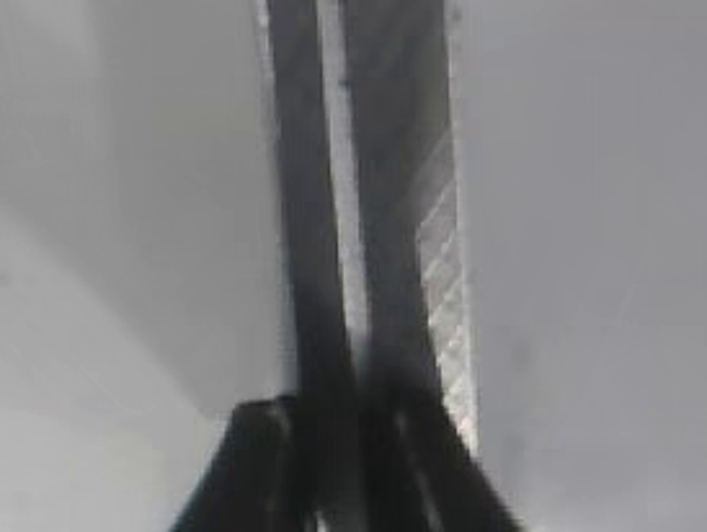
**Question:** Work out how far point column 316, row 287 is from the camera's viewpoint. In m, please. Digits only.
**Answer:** 0.115

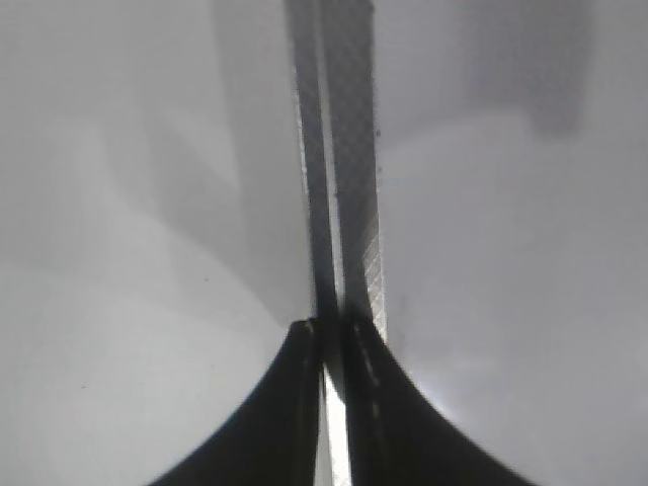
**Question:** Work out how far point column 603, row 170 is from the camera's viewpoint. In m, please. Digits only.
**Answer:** 0.114

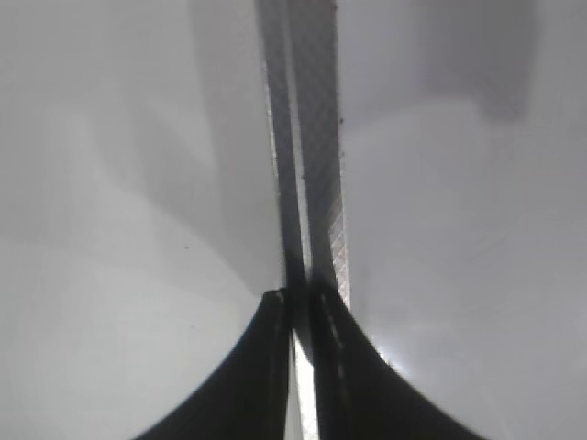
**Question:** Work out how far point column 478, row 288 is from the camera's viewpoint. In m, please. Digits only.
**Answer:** 0.124

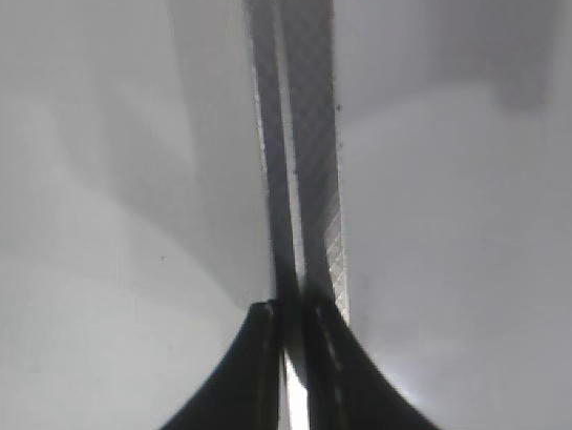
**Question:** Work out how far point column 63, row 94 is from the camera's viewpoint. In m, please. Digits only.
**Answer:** 0.108

